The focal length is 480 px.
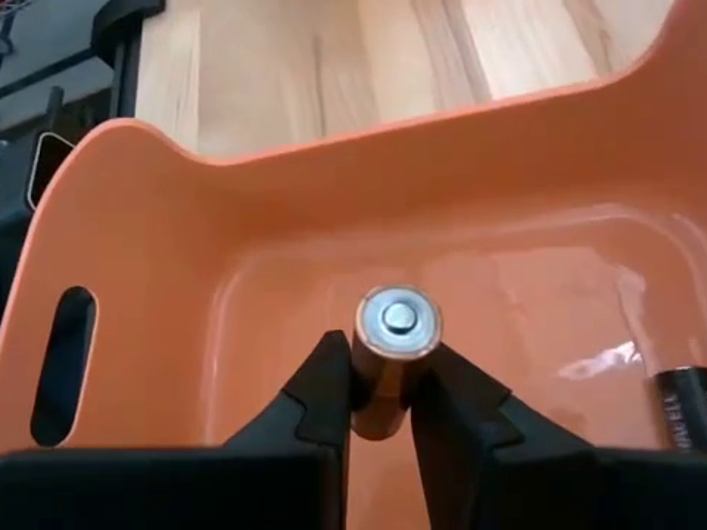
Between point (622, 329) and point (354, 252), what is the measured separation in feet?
0.308

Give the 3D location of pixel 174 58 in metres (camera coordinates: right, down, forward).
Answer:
(-0.105, -0.121, 0.275)

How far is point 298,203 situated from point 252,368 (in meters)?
0.065

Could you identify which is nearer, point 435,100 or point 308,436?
point 308,436

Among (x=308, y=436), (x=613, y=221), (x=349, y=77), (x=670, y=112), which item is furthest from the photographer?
(x=349, y=77)

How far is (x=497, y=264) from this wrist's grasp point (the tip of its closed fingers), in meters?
0.074

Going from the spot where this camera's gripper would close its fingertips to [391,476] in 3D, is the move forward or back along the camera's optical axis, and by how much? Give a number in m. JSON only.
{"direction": "forward", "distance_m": 0.043}

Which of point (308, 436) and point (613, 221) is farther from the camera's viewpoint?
point (613, 221)

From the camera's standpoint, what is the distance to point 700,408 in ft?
0.421

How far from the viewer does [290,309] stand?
0.186 m

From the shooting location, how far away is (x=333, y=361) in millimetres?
88

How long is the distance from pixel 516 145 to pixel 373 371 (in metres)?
0.098

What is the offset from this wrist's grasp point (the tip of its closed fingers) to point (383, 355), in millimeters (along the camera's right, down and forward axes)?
(-2, -5, -35)

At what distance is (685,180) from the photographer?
14.7 cm

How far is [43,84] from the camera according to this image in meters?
1.782

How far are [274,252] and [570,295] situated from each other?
0.360 ft

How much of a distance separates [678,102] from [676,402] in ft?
0.270

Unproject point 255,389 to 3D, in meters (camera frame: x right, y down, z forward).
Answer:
(-0.037, 0.047, 0.178)

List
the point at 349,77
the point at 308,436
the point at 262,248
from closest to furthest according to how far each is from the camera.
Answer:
the point at 308,436 → the point at 262,248 → the point at 349,77

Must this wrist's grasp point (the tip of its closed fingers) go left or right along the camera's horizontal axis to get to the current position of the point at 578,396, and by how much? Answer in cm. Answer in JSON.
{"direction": "right", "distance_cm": 6.0}

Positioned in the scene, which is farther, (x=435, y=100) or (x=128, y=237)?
(x=435, y=100)

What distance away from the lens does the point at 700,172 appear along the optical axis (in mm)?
142

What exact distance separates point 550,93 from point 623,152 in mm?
34

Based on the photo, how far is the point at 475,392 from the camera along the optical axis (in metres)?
0.076

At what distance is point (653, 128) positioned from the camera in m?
0.141

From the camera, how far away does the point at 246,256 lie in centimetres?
19.5

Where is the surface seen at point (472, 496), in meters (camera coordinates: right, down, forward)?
(0.016, 0.032, 0.066)
